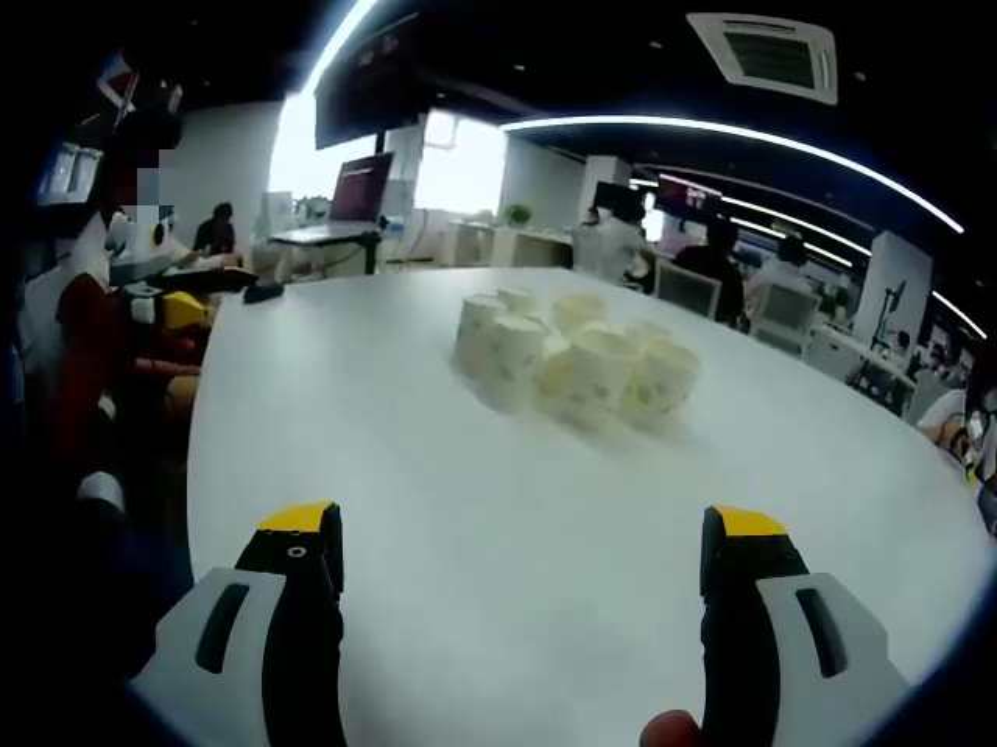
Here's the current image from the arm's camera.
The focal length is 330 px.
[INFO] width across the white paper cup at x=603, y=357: 0.06 m
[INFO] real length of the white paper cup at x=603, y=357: 0.10 m
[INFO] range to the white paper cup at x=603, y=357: 0.28 m
